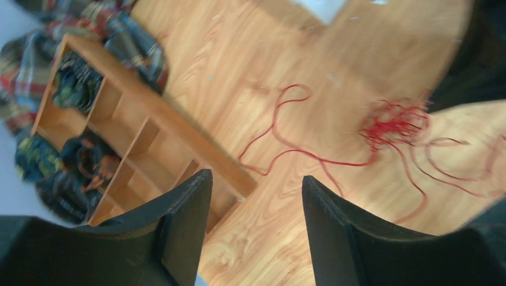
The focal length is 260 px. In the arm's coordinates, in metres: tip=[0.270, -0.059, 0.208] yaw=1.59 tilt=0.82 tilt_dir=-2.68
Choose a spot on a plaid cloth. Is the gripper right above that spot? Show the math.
Plaid cloth: at (95, 20)
Where the gripper would land: (323, 140)
Gap right in the picture ~ -0.328 m
Gap up in the picture ~ 0.164 m
Picture right, in the arm's axes = (cos(yaw), sin(yaw)) = (cos(1.59), sin(1.59)) = (-0.019, 1.000)
Picture up, in the arm's axes = (-sin(yaw), cos(yaw)) = (-1.000, -0.019)
Move = gap right * picture right + gap up * picture up = -0.328 * (-0.019, 1.000) + 0.164 * (-1.000, -0.019) = (-0.158, -0.331) m
Target = tip + move = (0.270, -0.059) + (-0.158, -0.331) = (0.112, -0.390) m
Length of the move = sqrt((-0.158)**2 + (-0.331)**2) = 0.367 m
Lined up (within 0.02 m)? 0.367 >= 0.02, so no
